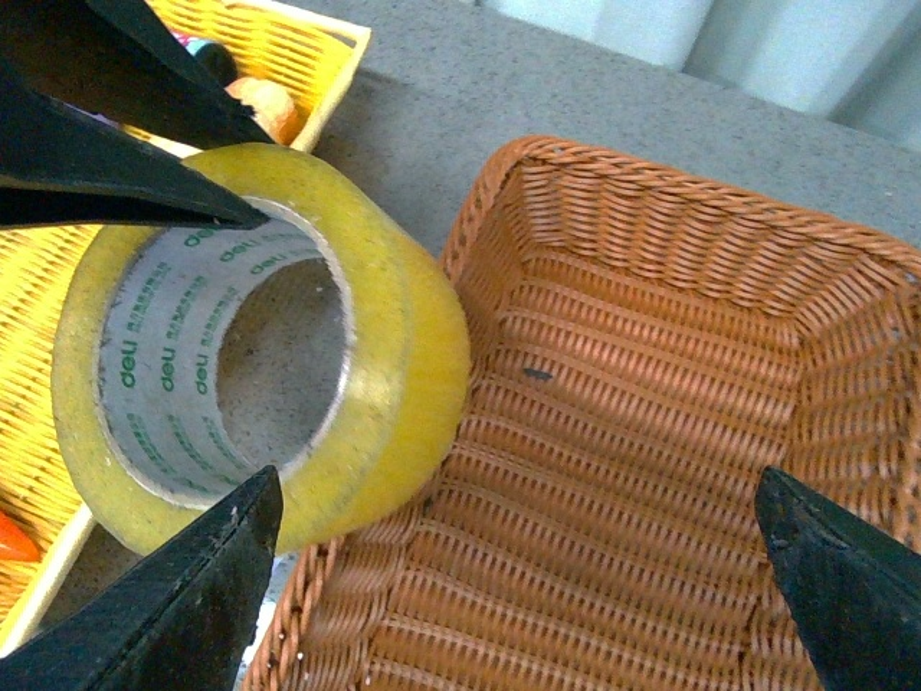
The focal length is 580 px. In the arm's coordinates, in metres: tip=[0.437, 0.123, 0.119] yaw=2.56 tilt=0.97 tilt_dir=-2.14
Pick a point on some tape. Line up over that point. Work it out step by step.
Tape: at (387, 360)
Going straight down, the gripper lands at: (480, 573)
Gap right in the picture: about -0.025 m
Gap up in the picture: about 0.033 m
Picture right, in the arm's axes = (cos(yaw), sin(yaw)) = (cos(2.56), sin(2.56)) = (-0.836, 0.549)
Picture up, in the arm's axes = (-sin(yaw), cos(yaw)) = (-0.549, -0.836)
Move = gap right * picture right + gap up * picture up = -0.025 * (-0.836, 0.549) + 0.033 * (-0.549, -0.836) = (0.003, -0.041) m
New position = tip + move = (0.437, 0.123) + (0.003, -0.041) = (0.440, 0.082) m
Length of the move = sqrt(0.003^2 + (-0.041)^2) = 0.041 m
Lined up before the move (within 0.02 m)? 0.041 >= 0.02, so no
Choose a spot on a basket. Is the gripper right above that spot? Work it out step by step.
Basket: at (662, 432)
Going straight down, the gripper lands at: (480, 573)
Gap right in the picture: about 0.097 m
Gap up in the picture: about 0.071 m
Picture right, in the arm's axes = (cos(yaw), sin(yaw)) = (cos(2.56), sin(2.56)) = (-0.836, 0.549)
Picture up, in the arm's axes = (-sin(yaw), cos(yaw)) = (-0.549, -0.836)
Move = gap right * picture right + gap up * picture up = 0.097 * (-0.836, 0.549) + 0.071 * (-0.549, -0.836) = (-0.120, -0.006) m
New position = tip + move = (0.437, 0.123) + (-0.120, -0.006) = (0.317, 0.117) m
Length of the move = sqrt((-0.120)^2 + (-0.006)^2) = 0.120 m
Lined up (within 0.02 m)? 0.120 >= 0.02, so no
